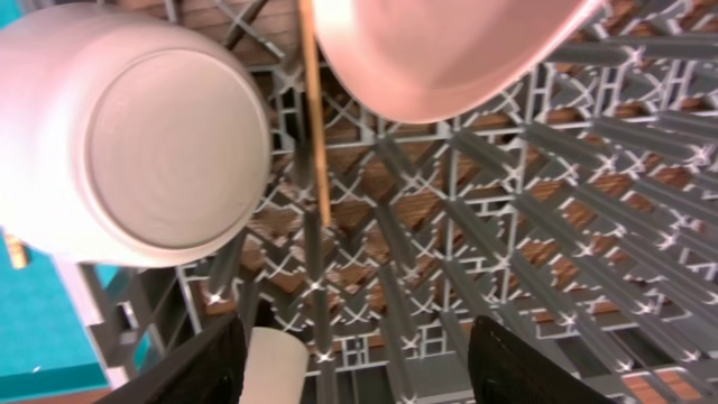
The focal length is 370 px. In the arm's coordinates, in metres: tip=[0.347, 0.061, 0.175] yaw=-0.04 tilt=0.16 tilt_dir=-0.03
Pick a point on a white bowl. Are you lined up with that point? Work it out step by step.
White bowl: pixel (147, 134)
Going straight down, the gripper lands at: (320, 165)
Gap right in the picture ≈ -0.067 m
Gap up in the picture ≈ 0.038 m
Picture right, in the arm's axes = (cos(yaw), sin(yaw)) = (cos(-0.04), sin(-0.04)) = (0.999, -0.040)
Picture up, in the arm's axes = (-sin(yaw), cos(yaw)) = (0.040, 0.999)
Move = gap right × picture right + gap up × picture up = -0.067 × (0.999, -0.040) + 0.038 × (0.040, 0.999) = (-0.065, 0.041) m
New position = tip + move = (0.347, 0.061) + (-0.065, 0.041) = (0.282, 0.102) m
Length of the move = √((-0.065)² + 0.041²) = 0.077 m
Lined up (within 0.02 m)? 0.077 ≥ 0.02, so no
